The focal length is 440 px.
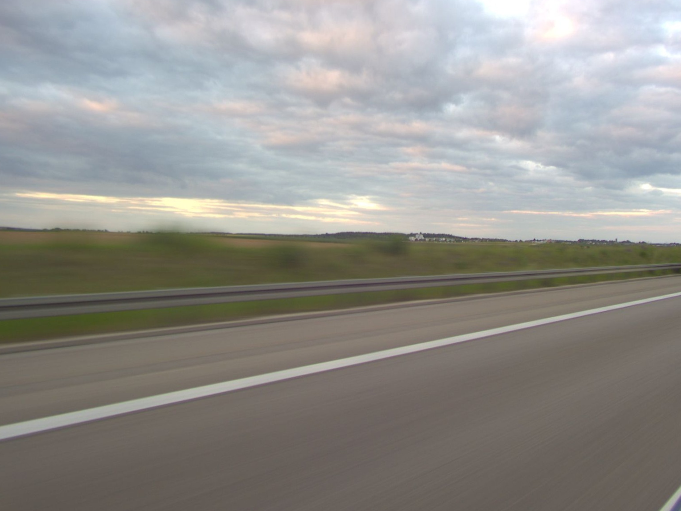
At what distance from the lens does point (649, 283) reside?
18521mm

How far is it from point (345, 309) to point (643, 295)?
1018 cm

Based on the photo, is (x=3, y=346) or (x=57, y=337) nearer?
(x=3, y=346)

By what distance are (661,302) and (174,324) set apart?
40.9 ft

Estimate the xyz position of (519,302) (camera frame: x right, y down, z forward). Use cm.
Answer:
(491, 124, 1187)

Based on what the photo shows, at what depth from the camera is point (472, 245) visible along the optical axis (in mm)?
19446

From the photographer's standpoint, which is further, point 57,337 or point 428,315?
point 428,315

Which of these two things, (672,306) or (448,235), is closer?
(672,306)

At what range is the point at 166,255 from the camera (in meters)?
11.2

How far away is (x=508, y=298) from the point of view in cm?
1296

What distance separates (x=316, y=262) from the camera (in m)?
13.4

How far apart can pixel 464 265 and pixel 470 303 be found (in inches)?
238

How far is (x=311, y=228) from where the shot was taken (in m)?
14.2

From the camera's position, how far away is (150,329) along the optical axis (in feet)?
25.4

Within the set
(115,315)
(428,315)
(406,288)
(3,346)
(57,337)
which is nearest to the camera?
(3,346)

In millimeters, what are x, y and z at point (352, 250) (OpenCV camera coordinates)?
(419, -148, 15041)

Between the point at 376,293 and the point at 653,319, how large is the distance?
20.6 feet

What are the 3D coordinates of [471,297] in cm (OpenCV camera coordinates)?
(393, 121, 1303)

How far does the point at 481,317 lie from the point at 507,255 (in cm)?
1145

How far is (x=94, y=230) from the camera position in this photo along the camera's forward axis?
1014cm

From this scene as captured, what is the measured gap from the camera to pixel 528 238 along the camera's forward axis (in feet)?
71.0

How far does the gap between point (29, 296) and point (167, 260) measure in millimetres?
3468

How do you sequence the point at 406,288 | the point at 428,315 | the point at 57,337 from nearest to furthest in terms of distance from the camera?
1. the point at 57,337
2. the point at 428,315
3. the point at 406,288
